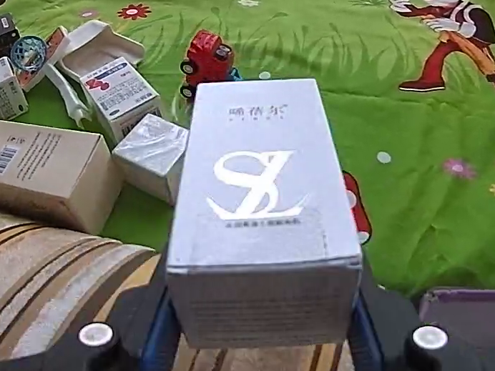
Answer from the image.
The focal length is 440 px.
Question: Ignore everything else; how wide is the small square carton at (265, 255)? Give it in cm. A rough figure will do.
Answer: 4

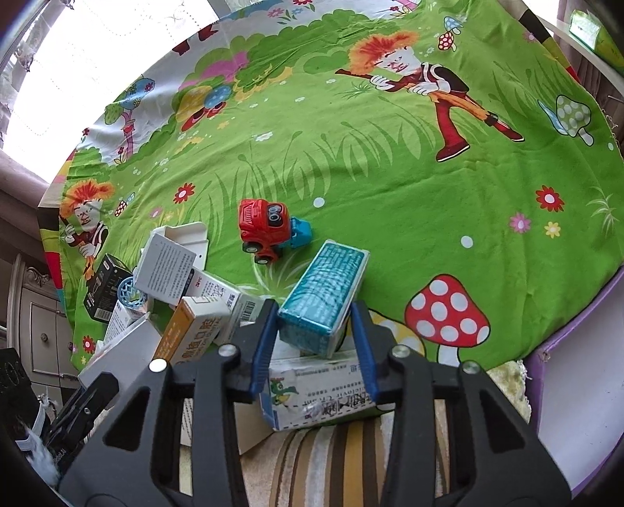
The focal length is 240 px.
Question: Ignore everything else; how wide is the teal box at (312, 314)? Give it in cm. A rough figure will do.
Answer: 3

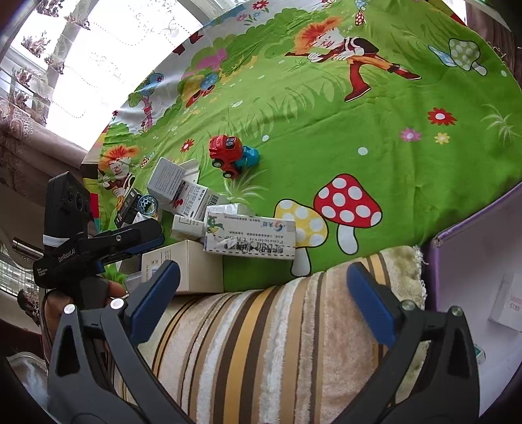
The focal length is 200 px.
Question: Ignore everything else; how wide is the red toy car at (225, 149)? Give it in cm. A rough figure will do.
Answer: 4

